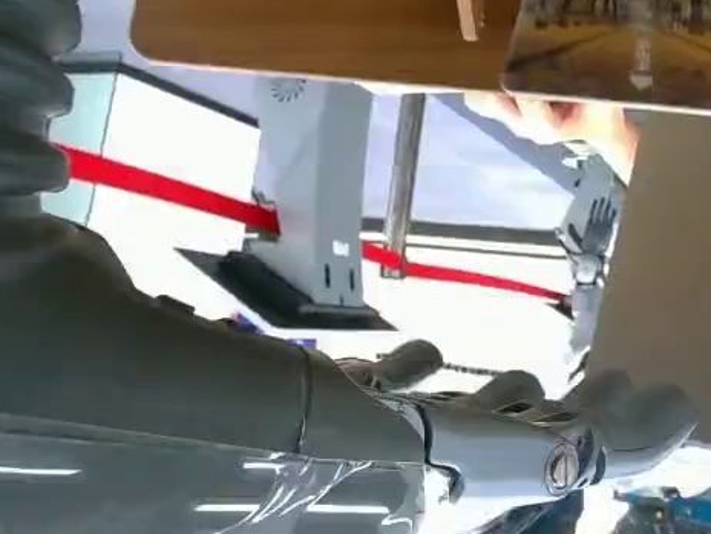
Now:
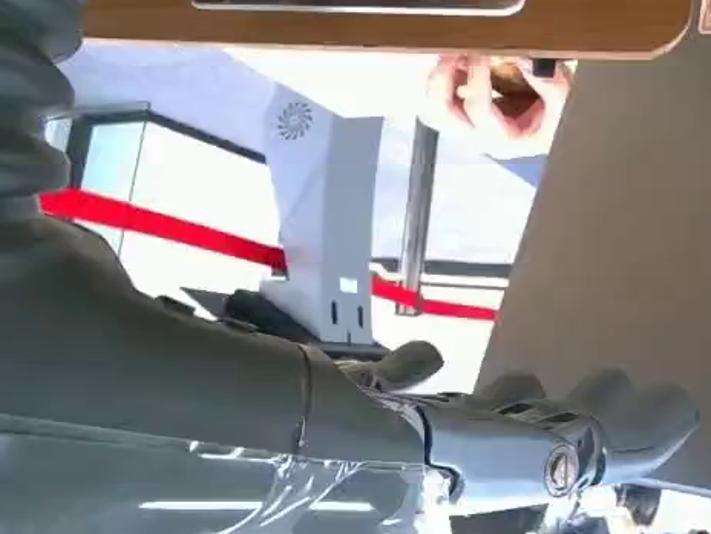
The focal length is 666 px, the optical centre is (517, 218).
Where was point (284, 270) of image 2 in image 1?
[278, 233]
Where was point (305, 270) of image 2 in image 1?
[300, 234]
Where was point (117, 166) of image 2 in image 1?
[86, 117]
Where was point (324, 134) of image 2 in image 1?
[319, 99]
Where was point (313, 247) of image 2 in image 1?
[307, 212]
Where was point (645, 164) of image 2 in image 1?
out of view
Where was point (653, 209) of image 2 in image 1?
out of view
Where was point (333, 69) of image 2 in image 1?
hidden
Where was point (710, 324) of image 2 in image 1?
out of view
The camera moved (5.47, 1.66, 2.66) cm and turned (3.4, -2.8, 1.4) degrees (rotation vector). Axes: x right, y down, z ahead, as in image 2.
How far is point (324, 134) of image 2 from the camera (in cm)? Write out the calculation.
In image 1: (319, 99)
Lens distortion: small
Corrected for the turn = (319, 99) rotated by (-3.4, 2.8, -1.4) degrees = (353, 145)
Disparity in x = 353 - 324 = 29 px
Pixels from centre = 353 - 517 = -164 px
Depth = (focal length * move right - pixels from centre * move ahead) / disparity = (666 * 5.47 - (-164) * 2.66) / 29 = (3643.02 - (-436.24)) / 29 = 4079.26 / 29 = 140.7 cm
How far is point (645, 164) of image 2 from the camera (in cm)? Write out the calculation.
In image 1: out of view, so can't triangulate
Estimated depth: about 25.3 cm
